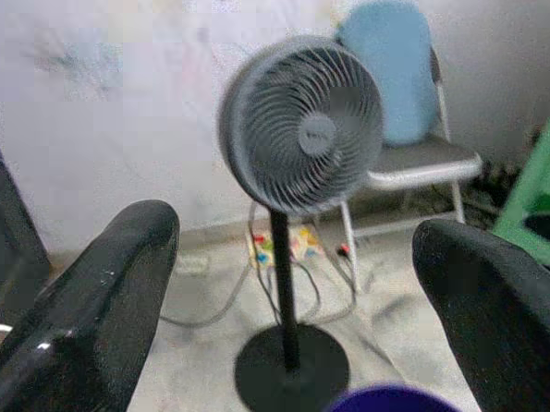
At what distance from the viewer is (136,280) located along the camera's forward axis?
7.0cm

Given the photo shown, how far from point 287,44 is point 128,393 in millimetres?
488

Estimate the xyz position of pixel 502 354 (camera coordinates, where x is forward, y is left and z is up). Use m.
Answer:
(0.067, -0.041, -0.027)

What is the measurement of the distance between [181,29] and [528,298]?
46.13 inches

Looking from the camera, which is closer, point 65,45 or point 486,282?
point 486,282

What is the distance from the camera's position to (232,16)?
108.5cm

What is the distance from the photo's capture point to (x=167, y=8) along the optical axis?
3.390 ft

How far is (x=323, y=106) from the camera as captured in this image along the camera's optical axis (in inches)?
21.02

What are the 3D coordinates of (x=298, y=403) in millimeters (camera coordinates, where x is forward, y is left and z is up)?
(841, -51, -443)

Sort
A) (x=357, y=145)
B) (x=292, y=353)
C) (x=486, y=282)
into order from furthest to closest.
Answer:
(x=292, y=353) → (x=357, y=145) → (x=486, y=282)

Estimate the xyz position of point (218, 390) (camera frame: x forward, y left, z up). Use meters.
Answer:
(0.895, 0.135, -0.441)

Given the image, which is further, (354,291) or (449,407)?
(354,291)

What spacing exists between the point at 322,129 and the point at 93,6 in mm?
820

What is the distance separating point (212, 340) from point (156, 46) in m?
0.839

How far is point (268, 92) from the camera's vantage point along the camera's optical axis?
1.623ft

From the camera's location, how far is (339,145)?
56.3cm

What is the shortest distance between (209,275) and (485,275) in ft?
3.966

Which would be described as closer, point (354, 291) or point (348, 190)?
point (348, 190)

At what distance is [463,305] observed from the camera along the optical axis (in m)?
0.080

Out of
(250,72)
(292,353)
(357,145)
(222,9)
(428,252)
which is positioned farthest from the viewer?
(222,9)

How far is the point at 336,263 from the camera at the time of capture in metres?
1.240

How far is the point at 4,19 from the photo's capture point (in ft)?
3.095
